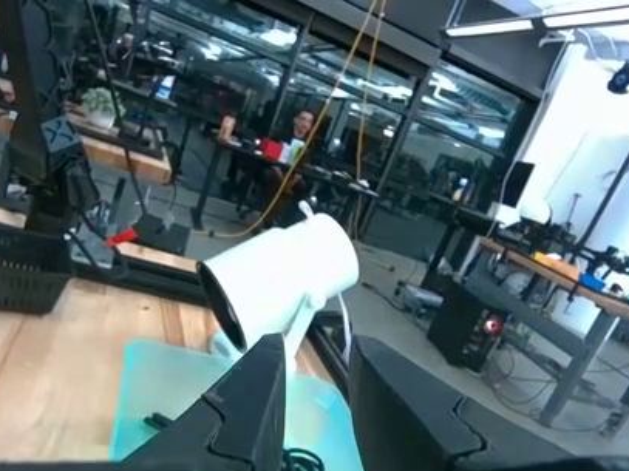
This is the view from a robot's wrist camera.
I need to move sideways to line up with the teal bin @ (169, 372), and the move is 4.0 in left.
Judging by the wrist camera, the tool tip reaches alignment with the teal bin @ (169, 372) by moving down.
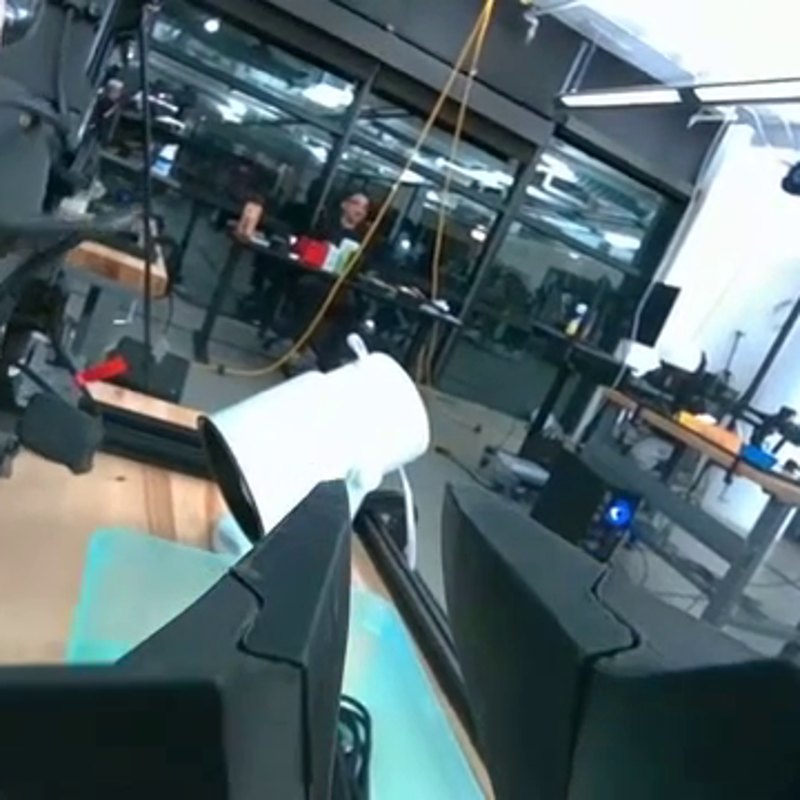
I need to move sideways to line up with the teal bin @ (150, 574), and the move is 4.7 in left.
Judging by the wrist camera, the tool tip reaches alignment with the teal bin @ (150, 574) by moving down.
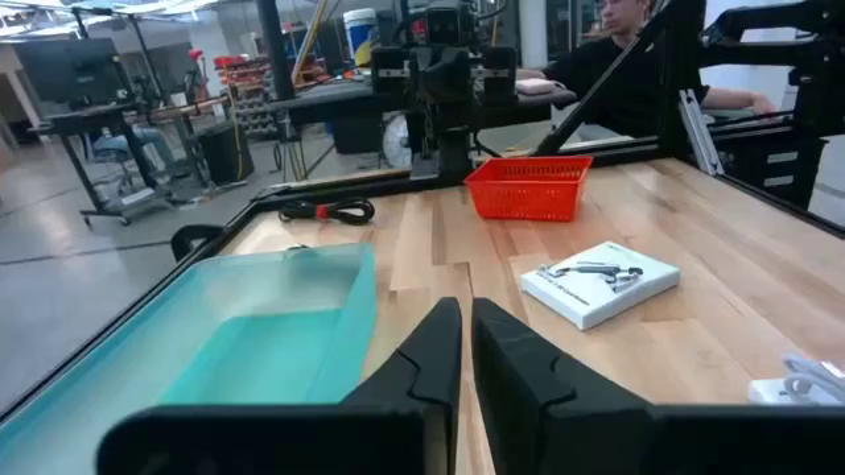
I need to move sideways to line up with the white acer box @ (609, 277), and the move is 7.0 in right.
